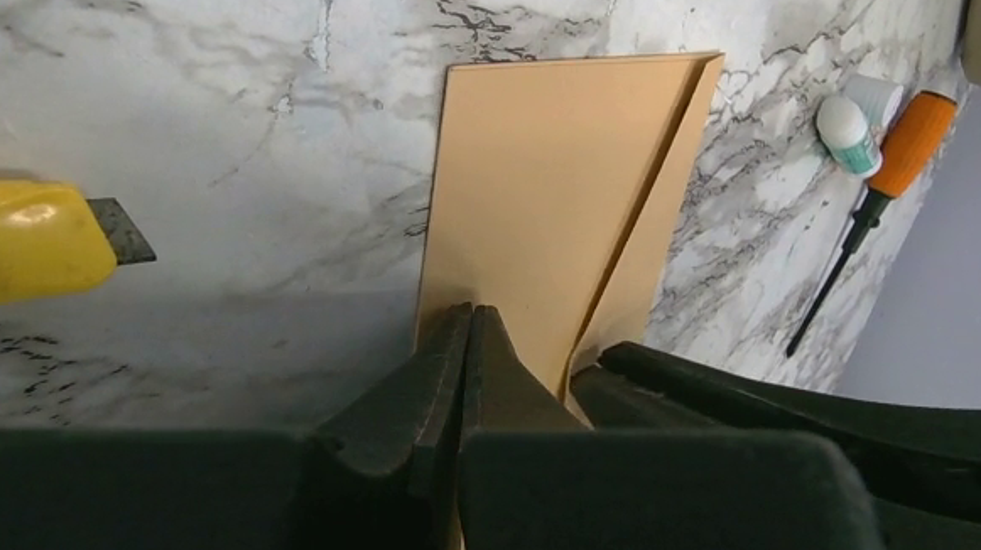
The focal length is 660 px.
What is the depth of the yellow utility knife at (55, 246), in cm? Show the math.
Actual size ≈ 1.3 cm
Edges: (55, 183), (55, 294)
Apparent size = 294 − 183 = 111 px
Depth = focal length × actual size / apparent size = 660 × 1.3 / 111 = 7.7 cm
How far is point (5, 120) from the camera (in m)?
0.074
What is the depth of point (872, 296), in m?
0.647
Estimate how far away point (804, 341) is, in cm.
47.9
